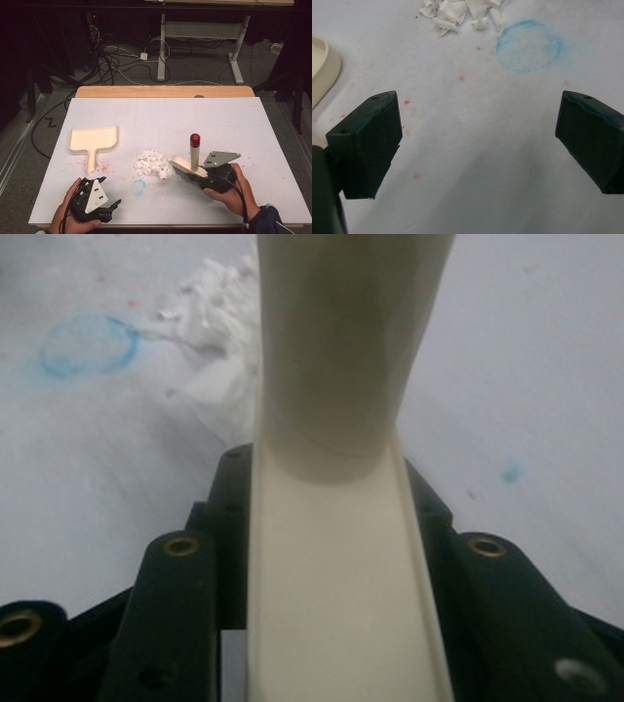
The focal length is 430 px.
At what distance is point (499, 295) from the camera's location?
253 millimetres

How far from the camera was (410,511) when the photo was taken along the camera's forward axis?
0.082m

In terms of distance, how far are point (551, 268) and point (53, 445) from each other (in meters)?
0.297

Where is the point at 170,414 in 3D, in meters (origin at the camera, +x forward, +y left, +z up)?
(0.189, 0.065, 0.024)

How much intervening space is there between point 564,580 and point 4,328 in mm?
283

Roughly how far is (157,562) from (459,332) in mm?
215

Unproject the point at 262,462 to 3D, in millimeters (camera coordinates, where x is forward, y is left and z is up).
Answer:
(88, 11, 1)

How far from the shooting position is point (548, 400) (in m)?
0.215

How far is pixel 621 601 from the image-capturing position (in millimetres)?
167

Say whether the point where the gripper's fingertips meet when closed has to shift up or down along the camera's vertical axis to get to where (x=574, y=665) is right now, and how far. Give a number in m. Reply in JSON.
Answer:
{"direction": "down", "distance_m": 0.017}

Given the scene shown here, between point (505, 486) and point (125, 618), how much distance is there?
0.171 meters

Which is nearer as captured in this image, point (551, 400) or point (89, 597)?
point (89, 597)

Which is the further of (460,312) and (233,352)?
(460,312)

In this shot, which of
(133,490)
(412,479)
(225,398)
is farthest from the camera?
(225,398)

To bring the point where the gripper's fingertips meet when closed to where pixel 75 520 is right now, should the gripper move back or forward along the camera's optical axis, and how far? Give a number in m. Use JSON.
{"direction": "forward", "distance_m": 0.047}

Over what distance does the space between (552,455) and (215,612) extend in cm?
18.6

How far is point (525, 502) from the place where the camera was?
0.184m

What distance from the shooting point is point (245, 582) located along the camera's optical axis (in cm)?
7.5

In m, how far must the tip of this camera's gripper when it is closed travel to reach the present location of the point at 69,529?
0.106

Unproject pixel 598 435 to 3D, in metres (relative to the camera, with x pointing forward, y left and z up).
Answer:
(0.206, -0.131, 0.015)

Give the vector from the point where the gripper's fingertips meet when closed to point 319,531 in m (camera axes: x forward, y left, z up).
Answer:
(-0.034, -0.002, -0.005)

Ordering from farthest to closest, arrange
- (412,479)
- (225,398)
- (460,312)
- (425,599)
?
1. (460,312)
2. (225,398)
3. (412,479)
4. (425,599)

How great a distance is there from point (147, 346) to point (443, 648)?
19.6 cm

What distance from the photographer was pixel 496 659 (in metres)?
0.057

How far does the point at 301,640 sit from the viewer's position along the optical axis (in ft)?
0.219

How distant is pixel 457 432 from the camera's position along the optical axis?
20.0 centimetres

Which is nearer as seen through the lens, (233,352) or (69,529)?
(69,529)
